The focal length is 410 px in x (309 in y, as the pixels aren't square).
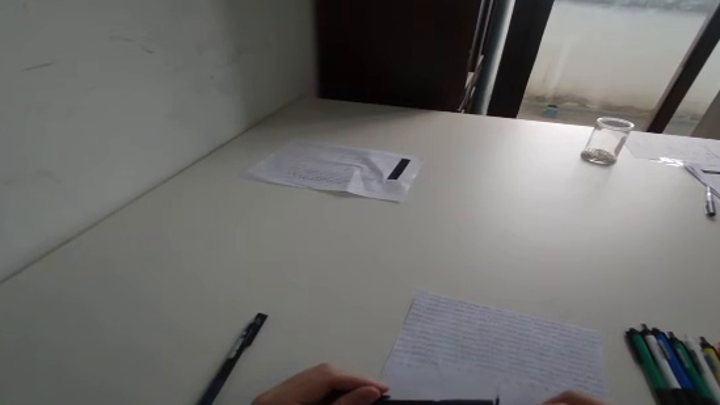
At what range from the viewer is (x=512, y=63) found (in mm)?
1824

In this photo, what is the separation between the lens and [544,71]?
2.662 meters

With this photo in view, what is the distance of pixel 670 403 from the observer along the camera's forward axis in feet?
1.193

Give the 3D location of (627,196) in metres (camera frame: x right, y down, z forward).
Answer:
(0.518, -0.014, 0.727)

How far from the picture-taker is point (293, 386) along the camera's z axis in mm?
319

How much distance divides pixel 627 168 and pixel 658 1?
1494mm

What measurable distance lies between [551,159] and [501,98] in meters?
1.287

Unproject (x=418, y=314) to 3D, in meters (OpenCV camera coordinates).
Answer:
(0.068, 0.165, 0.471)

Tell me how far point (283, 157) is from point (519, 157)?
49.6 centimetres

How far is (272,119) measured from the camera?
103.8cm

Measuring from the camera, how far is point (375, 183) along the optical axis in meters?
0.726

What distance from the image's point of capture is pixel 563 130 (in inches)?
35.91

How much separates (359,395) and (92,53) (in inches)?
23.63

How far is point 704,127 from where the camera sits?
66.91 inches

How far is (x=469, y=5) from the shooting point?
933mm

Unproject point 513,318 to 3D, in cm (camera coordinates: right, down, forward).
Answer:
(17.5, 17.3, 45.9)
